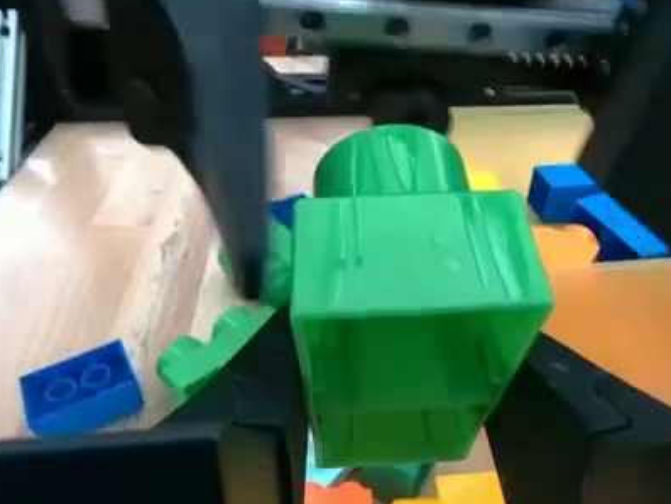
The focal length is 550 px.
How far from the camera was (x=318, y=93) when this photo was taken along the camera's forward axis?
535 millimetres

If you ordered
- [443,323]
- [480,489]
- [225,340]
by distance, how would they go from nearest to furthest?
[443,323]
[480,489]
[225,340]

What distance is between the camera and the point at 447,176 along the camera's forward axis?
0.077m

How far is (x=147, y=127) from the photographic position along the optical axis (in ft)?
0.417

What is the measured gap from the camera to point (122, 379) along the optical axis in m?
0.265

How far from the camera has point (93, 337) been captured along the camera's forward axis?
310 millimetres

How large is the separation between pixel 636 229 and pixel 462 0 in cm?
25.8

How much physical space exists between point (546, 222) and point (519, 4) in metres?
0.270

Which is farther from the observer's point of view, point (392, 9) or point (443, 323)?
point (392, 9)

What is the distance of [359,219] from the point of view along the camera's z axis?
0.066m

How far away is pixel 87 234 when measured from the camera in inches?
15.29

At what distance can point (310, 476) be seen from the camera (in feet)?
0.753

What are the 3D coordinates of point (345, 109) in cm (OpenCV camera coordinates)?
(1.0, -14.1, 53.6)

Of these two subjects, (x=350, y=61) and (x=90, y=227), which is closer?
(x=350, y=61)

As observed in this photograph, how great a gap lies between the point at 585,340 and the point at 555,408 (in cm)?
22.0

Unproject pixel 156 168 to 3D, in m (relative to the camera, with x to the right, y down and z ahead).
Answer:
(-0.152, -0.071, 0.463)

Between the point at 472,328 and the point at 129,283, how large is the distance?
31.8 cm

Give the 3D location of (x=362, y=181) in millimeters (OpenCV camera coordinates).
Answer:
(4, -10, 77)

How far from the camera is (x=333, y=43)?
5.21 inches

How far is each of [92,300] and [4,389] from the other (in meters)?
0.070

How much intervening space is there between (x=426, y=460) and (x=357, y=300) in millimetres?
56

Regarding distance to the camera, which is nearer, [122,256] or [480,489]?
[480,489]

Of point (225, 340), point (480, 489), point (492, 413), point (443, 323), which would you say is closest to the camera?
point (443, 323)
